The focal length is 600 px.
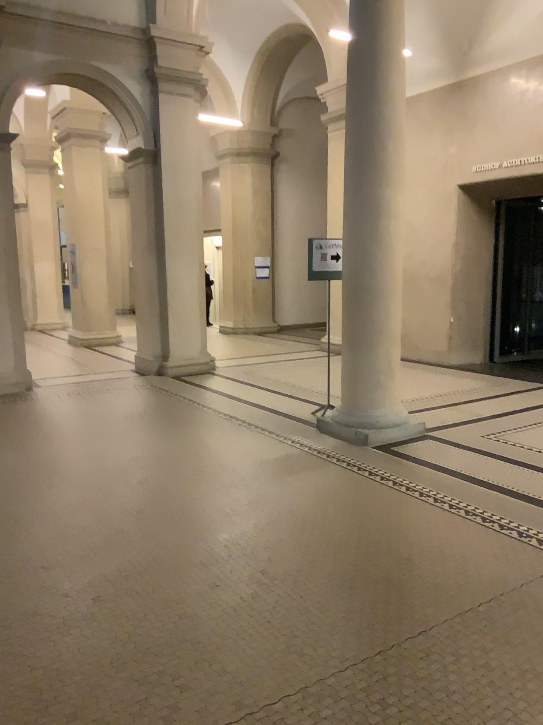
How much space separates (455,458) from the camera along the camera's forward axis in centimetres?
470

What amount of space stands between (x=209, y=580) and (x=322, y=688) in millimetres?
888

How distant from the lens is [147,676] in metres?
2.26

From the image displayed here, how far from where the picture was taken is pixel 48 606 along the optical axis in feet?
8.95

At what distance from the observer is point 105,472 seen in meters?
4.40

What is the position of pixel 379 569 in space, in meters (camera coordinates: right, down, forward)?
(0.55, 1.08, 3.02)

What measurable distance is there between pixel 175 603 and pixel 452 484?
2246 millimetres

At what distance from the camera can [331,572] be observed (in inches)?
118

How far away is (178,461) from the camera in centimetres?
466

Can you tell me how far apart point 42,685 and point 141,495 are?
179 cm

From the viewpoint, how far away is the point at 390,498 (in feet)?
12.9

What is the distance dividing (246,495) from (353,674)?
1.83 meters

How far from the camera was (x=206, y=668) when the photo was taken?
2.31 m

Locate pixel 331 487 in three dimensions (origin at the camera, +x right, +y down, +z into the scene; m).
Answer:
(0.42, 0.92, 4.16)

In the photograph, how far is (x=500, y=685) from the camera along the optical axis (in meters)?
2.21

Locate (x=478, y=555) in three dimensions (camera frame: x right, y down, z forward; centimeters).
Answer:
(109, 105, 316)
